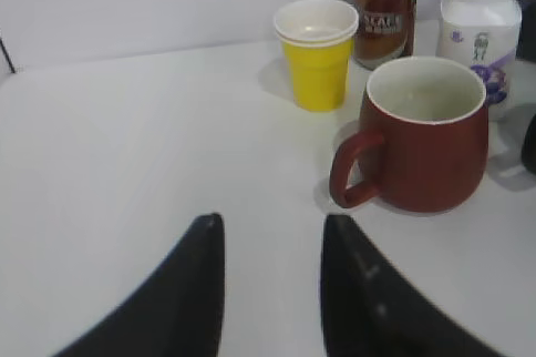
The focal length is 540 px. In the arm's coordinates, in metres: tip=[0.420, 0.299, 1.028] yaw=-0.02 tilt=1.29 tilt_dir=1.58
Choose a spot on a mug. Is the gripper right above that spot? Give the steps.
Mug: pixel (419, 143)
Going straight down, the gripper lands: below the image
Offset right in the image ≈ 0.086 m
Offset up in the image ≈ 0.188 m
Image right, in the arm's axes = (cos(yaw), sin(yaw)) = (cos(-0.02), sin(-0.02)) = (1.000, -0.020)
Image up, in the arm's axes = (-sin(yaw), cos(yaw)) = (0.020, 1.000)
Move = offset right * image right + offset up * image up = 0.086 * (1.000, -0.020) + 0.188 * (0.020, 1.000) = (0.090, 0.186) m
Target = tip + move = (0.420, 0.299) + (0.090, 0.186) = (0.510, 0.485) m
Distance to move = sqrt(0.090^2 + 0.186^2) = 0.207 m
Lined up (within 0.02 m)? 0.207 >= 0.02, so no
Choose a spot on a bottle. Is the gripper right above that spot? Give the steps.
Bottle: pixel (481, 21)
Going straight down, the gripper lands: below the image
Offset right in the image ≈ 0.153 m
Offset up in the image ≈ 0.294 m
Image right, in the arm's axes = (cos(yaw), sin(yaw)) = (cos(-0.02), sin(-0.02)) = (1.000, -0.020)
Image up, in the arm's axes = (-sin(yaw), cos(yaw)) = (0.020, 1.000)
Move = offset right * image right + offset up * image up = 0.153 * (1.000, -0.020) + 0.294 * (0.020, 1.000) = (0.159, 0.291) m
Target = tip + move = (0.420, 0.299) + (0.159, 0.291) = (0.579, 0.590) m
Distance to move = sqrt(0.159^2 + 0.291^2) = 0.332 m
Lined up (within 0.02 m)? 0.332 >= 0.02, so no
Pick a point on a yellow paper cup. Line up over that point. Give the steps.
Yellow paper cup: pixel (320, 43)
Going straight down, the gripper lands: below the image
Offset right in the image ≈ 0.035 m
Offset up in the image ≈ 0.308 m
Image right, in the arm's axes = (cos(yaw), sin(yaw)) = (cos(-0.02), sin(-0.02)) = (1.000, -0.020)
Image up, in the arm's axes = (-sin(yaw), cos(yaw)) = (0.020, 1.000)
Move = offset right * image right + offset up * image up = 0.035 * (1.000, -0.020) + 0.308 * (0.020, 1.000) = (0.041, 0.307) m
Target = tip + move = (0.420, 0.299) + (0.041, 0.307) = (0.461, 0.606) m
Distance to move = sqrt(0.041^2 + 0.307^2) = 0.310 m
Lined up before moving (within 0.02 m)? 0.310 >= 0.02, so no
